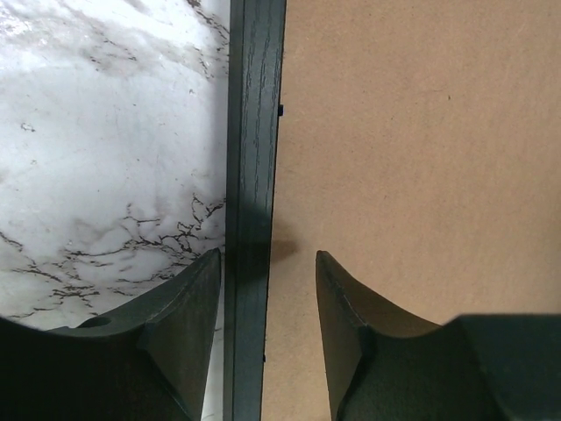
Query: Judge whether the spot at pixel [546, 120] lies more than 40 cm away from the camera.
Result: No.
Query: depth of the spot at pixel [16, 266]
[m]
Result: Roughly 0.116 m.
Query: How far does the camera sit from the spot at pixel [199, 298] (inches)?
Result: Roughly 4.3 in.
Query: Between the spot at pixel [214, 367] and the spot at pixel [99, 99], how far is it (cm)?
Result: Roughly 13.0 cm.
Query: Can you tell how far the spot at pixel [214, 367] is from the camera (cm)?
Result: Roughly 17.0 cm.
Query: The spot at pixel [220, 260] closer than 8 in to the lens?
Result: Yes.
